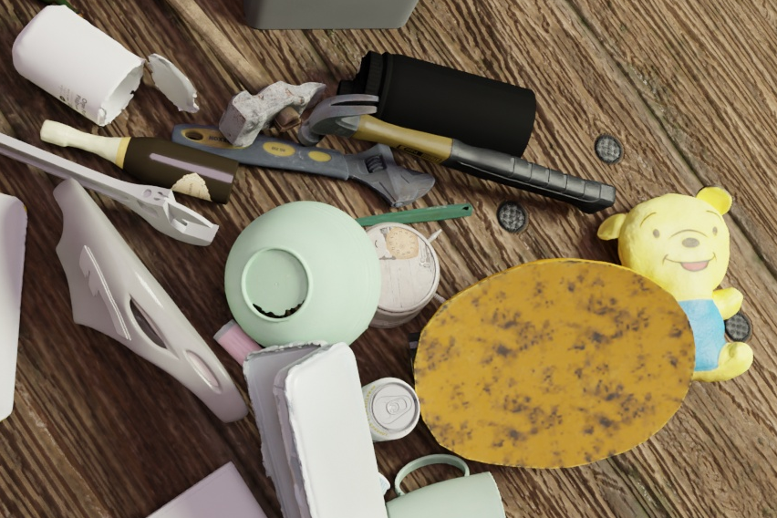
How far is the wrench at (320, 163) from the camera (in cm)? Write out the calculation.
Edges: (175, 125), (425, 194)
Actual span parallel to the image plane ~ 26.7 cm
Apparent span = sqrt((425 - 175)**2 + (194 - 125)**2) = 259 px
Focal length ~ 840 px
Depth = focal length * actual span / apparent span = 840 * 26.7 / 259 = 86.6 cm
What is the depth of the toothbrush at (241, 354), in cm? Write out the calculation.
Edges: (220, 328), (387, 488)
Actual span parallel to the image plane ~ 22.1 cm
Apparent span = sqrt((387 - 220)**2 + (488 - 328)**2) = 231 px
Depth = focal length * actual span / apparent span = 840 * 22.1 / 231 = 80.4 cm
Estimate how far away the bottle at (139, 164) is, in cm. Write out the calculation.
Edges: (41, 128), (232, 184)
Actual span parallel to the image plane ~ 19.2 cm
Apparent span = sqrt((232 - 41)**2 + (184 - 128)**2) = 199 px
Depth = focal length * actual span / apparent span = 840 * 19.2 / 199 = 81.0 cm
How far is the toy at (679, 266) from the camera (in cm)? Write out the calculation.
Edges: (669, 193), (694, 380)
Actual span parallel to the image plane ~ 20.3 cm
Apparent span = sqrt((694 - 669)**2 + (380 - 193)**2) = 189 px
Depth = focal length * actual span / apparent span = 840 * 20.3 / 189 = 90.2 cm
